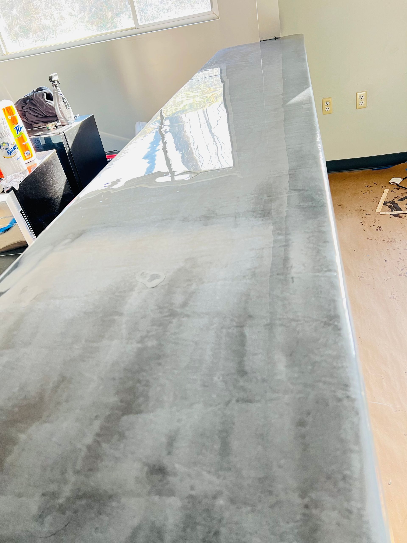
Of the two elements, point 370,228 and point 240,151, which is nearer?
point 240,151

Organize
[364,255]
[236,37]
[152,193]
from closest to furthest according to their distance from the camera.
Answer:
1. [152,193]
2. [364,255]
3. [236,37]

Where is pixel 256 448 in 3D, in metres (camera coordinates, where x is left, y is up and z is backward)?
(-0.03, -0.10, -0.21)

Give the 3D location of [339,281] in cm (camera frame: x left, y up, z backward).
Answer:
(-11, -1, -31)

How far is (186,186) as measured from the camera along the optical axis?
0.56 meters

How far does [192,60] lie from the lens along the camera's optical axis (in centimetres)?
302

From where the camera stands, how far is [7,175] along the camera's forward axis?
6.68ft

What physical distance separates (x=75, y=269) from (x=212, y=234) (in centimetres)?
16

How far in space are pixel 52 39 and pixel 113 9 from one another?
0.62 metres

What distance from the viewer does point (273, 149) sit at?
1.99 ft

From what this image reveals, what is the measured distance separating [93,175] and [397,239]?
222cm

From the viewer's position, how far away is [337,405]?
0.22 metres

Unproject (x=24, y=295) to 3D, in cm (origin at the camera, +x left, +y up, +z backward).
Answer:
(19, -3, -40)

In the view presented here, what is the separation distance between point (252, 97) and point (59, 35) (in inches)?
123

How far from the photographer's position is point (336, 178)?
290cm

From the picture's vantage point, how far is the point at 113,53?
122 inches

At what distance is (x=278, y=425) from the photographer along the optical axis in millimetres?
216

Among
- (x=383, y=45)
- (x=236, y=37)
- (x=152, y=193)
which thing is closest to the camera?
(x=152, y=193)

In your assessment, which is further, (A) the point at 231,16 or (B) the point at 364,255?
(A) the point at 231,16

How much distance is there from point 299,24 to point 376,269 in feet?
5.67

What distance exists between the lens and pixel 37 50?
128 inches

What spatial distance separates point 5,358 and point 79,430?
12 cm
